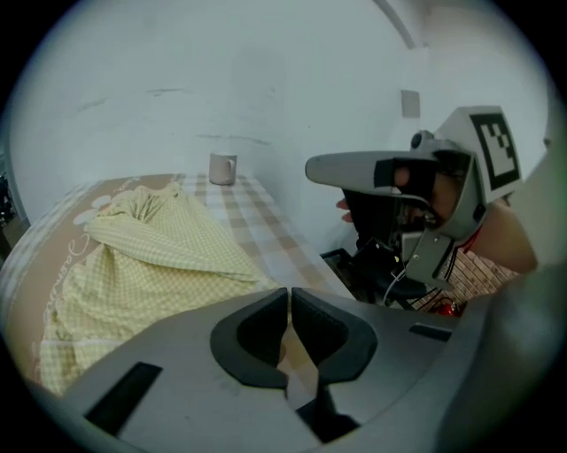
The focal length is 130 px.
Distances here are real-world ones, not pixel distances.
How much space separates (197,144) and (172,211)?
300mm

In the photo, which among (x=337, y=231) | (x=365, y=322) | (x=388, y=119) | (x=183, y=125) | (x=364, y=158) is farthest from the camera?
(x=337, y=231)

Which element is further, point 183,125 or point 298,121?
point 298,121

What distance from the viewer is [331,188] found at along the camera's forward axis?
2.557ft

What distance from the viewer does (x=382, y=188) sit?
0.255ft

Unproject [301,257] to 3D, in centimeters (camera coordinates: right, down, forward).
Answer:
(2.6, 5.3, 21.4)

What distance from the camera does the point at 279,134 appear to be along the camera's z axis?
1.552ft

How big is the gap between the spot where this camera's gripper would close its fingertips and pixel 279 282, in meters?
0.060

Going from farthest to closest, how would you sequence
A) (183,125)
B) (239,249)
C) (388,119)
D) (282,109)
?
(388,119), (282,109), (183,125), (239,249)

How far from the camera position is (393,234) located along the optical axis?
115 millimetres

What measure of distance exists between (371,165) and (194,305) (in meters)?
0.197

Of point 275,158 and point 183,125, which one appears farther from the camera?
point 275,158

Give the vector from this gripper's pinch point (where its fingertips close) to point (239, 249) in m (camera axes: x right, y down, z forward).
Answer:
(-0.077, -0.017, 0.083)

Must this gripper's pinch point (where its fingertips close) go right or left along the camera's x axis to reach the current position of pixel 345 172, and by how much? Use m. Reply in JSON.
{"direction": "right", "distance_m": 0.037}

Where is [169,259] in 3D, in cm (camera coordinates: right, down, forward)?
(-14.9, 4.5, 13.7)

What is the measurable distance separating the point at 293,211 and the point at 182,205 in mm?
572

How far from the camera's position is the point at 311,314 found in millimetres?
77

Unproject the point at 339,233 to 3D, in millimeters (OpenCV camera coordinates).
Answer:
(488, 76, 1158)

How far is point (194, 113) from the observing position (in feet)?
0.997

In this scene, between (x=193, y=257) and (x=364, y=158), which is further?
(x=193, y=257)

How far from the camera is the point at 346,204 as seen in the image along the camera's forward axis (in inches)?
5.24

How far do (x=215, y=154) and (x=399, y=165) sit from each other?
1.343ft

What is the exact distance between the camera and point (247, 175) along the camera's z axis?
50.9 centimetres

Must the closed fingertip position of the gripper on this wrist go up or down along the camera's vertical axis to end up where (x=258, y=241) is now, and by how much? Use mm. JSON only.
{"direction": "up", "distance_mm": 26}

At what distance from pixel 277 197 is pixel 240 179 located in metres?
0.229

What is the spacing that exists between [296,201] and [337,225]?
0.528 meters

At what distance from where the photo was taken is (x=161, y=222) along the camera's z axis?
0.184 metres
